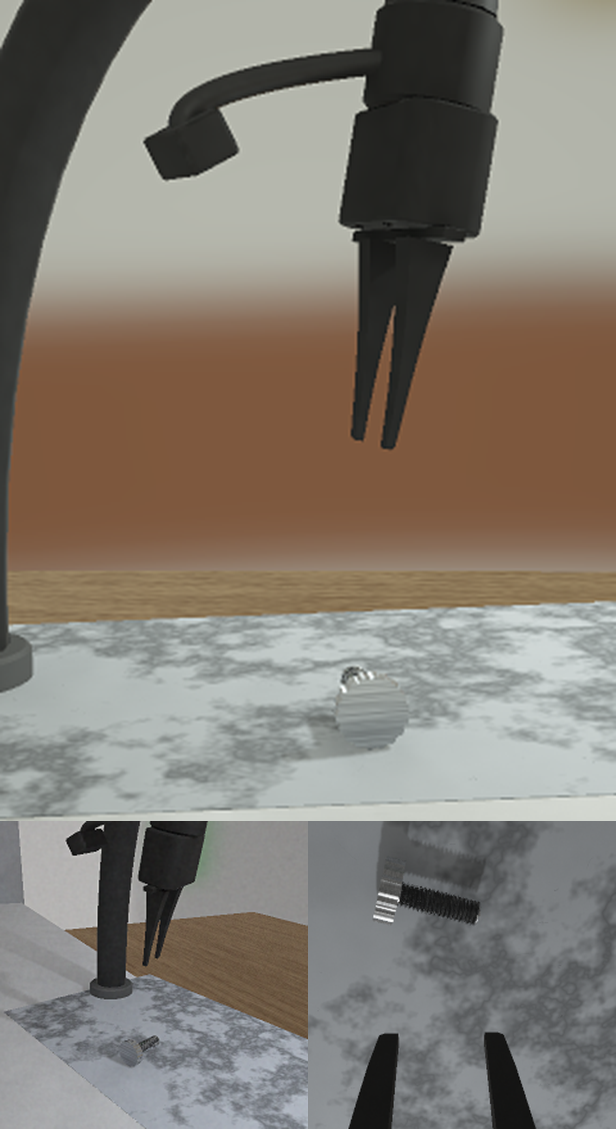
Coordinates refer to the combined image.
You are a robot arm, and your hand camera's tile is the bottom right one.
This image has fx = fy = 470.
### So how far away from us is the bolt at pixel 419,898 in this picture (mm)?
276 mm

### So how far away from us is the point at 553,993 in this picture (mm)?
339 mm

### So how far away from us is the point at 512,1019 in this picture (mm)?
345 mm

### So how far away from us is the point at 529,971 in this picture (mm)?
330 mm

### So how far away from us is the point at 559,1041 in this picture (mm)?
357 mm

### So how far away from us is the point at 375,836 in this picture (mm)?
283 mm

